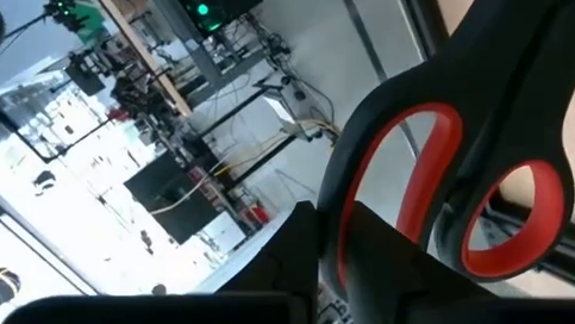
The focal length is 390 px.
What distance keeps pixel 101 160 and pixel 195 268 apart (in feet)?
4.195

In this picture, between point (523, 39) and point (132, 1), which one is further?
point (132, 1)

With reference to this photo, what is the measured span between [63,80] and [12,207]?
43.89 inches

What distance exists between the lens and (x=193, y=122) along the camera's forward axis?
122.71 inches

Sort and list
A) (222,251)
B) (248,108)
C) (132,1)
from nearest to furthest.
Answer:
1. (132,1)
2. (248,108)
3. (222,251)

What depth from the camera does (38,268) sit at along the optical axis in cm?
323.0

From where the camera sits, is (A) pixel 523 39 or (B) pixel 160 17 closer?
(A) pixel 523 39

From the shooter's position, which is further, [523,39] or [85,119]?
[85,119]

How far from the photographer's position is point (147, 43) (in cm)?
287.7

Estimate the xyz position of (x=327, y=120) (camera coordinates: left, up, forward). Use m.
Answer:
(-0.318, 0.322, 3.009)

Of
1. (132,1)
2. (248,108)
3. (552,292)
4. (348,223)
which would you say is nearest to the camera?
(348,223)

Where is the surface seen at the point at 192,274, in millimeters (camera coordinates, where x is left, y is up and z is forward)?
(883, -1044, 3625)

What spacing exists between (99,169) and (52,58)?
972 mm

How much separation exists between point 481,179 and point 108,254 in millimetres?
3791

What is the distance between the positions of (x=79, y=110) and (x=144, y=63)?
984 mm

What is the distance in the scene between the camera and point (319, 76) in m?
2.693

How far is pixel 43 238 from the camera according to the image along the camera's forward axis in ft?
10.721

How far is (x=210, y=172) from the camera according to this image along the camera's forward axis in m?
3.036

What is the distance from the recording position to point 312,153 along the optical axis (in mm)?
3323

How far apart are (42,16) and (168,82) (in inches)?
54.56

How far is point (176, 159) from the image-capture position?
9.788 ft

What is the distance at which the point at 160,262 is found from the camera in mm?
3554

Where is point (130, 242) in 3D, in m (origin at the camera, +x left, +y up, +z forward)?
(1.395, -0.713, 3.470)
